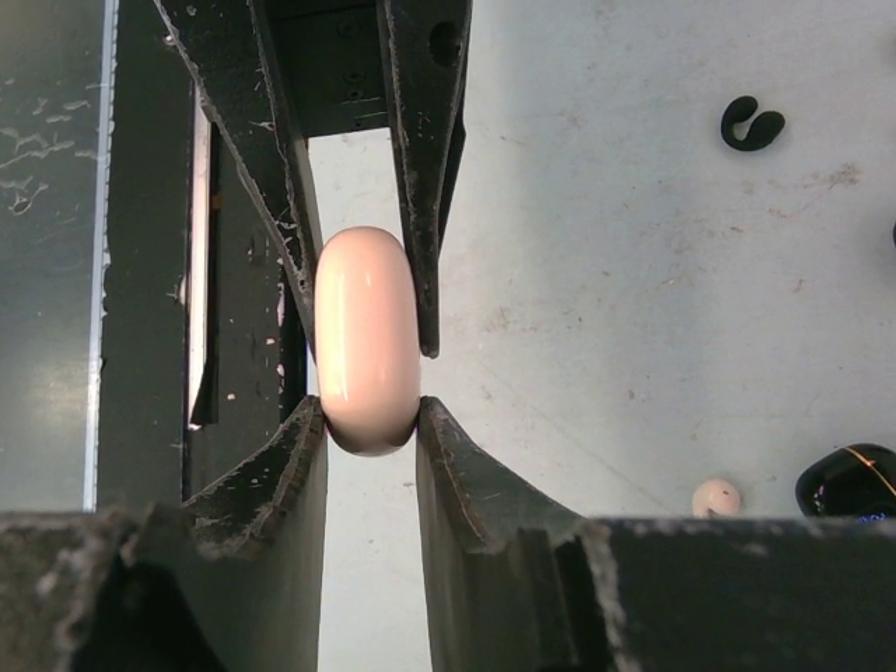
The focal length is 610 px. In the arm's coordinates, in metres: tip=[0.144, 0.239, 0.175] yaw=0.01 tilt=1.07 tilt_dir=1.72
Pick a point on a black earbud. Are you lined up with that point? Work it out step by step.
Black earbud: at (767, 125)
Spot straight below the gripper: (371, 409)
Error right in the picture: about 0.151 m
Error up in the picture: about 0.134 m
Picture right, in the arm's axes = (cos(yaw), sin(yaw)) = (cos(0.01), sin(0.01)) = (1.000, 0.010)
Picture up, in the arm's axes = (-sin(yaw), cos(yaw)) = (-0.010, 1.000)
Move = error right * picture right + error up * picture up = 0.151 * (1.000, 0.010) + 0.134 * (-0.010, 1.000) = (0.150, 0.136) m
Target = tip + move = (0.144, 0.239) + (0.150, 0.136) = (0.294, 0.375) m
Distance to move = sqrt(0.150^2 + 0.136^2) = 0.202 m
Lined up (within 0.02 m)? 0.202 >= 0.02, so no
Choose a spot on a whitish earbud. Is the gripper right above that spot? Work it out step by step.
Whitish earbud: at (717, 497)
Spot straight below the gripper: (371, 409)
Error right in the picture: about 0.116 m
Error up in the picture: about -0.035 m
Picture right, in the arm's axes = (cos(yaw), sin(yaw)) = (cos(0.01), sin(0.01)) = (1.000, 0.010)
Picture up, in the arm's axes = (-sin(yaw), cos(yaw)) = (-0.010, 1.000)
Move = error right * picture right + error up * picture up = 0.116 * (1.000, 0.010) + (-0.035) * (-0.010, 1.000) = (0.116, -0.034) m
Target = tip + move = (0.144, 0.239) + (0.116, -0.034) = (0.260, 0.205) m
Distance to move = sqrt(0.116^2 + (-0.034)^2) = 0.121 m
Lined up (within 0.02 m)? 0.121 >= 0.02, so no
